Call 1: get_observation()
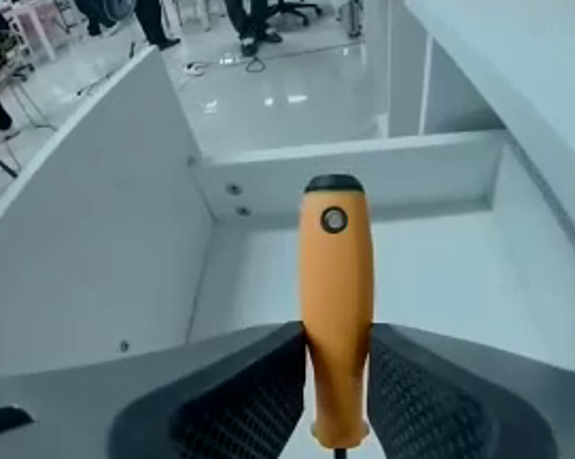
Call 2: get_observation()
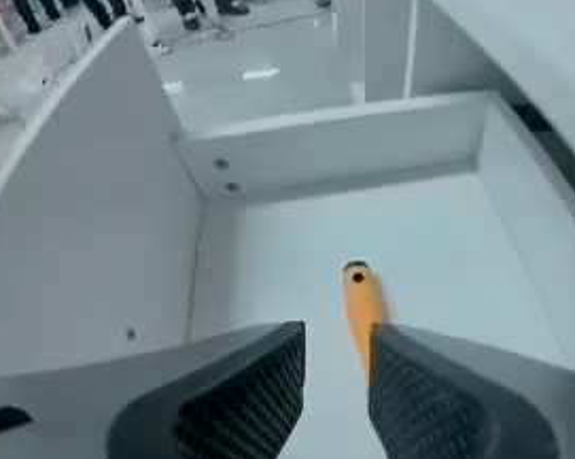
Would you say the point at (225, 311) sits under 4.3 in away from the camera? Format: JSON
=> {"value": false}
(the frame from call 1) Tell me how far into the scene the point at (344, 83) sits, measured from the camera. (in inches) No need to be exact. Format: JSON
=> {"value_in": 64}
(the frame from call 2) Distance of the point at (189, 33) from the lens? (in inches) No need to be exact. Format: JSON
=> {"value_in": 79}
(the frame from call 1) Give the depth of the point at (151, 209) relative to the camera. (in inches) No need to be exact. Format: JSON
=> {"value_in": 9}
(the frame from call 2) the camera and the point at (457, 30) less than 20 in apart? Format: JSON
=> {"value": true}
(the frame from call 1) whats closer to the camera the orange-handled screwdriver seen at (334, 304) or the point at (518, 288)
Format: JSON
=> {"value": "orange-handled screwdriver seen at (334, 304)"}
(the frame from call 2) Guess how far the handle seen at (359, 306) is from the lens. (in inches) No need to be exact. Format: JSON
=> {"value_in": 9}
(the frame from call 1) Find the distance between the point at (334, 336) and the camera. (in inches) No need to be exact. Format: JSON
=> {"value_in": 5}
